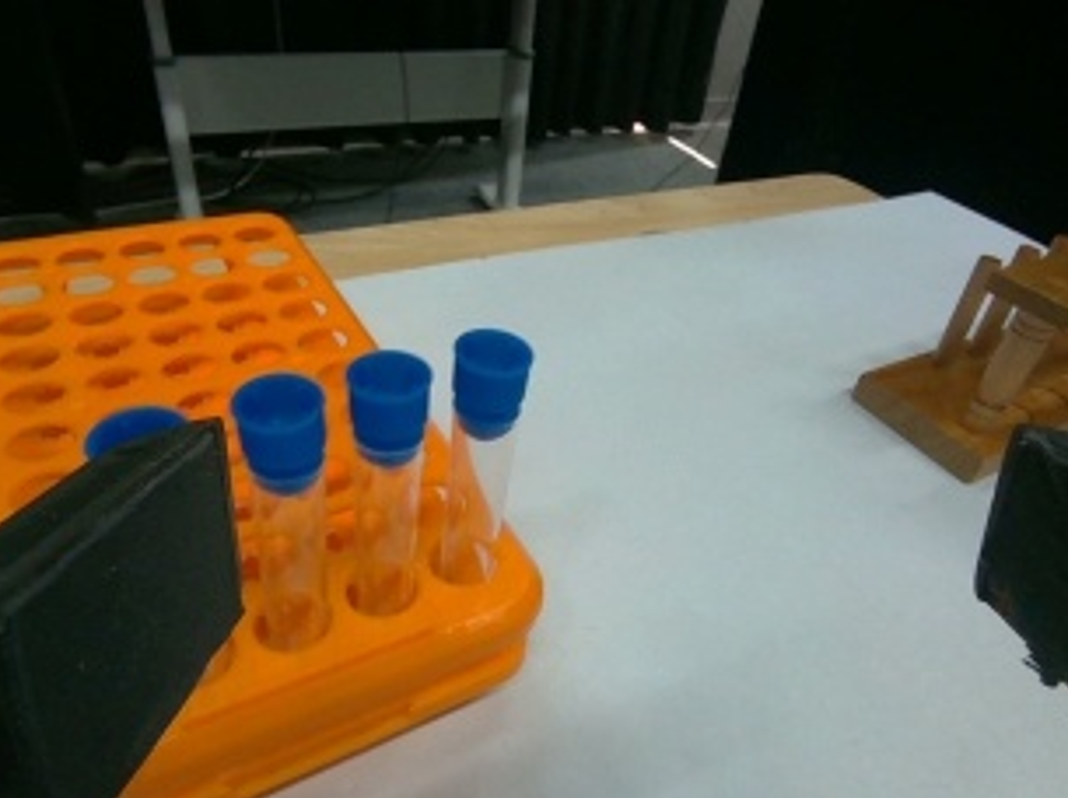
1. I'd like the distance from the camera to the blue cap at (281, 400). Measure in cm. No need to be exact. Just the number.
14
2. Test: the blue-capped tube at (491, 351) width greater than 3 cm? Answer yes or no.
no
3. what's the real distance the blue cap at (281, 400) to the orange rack at (124, 316)
Measure in cm. No need to be exact. Just the number.
17
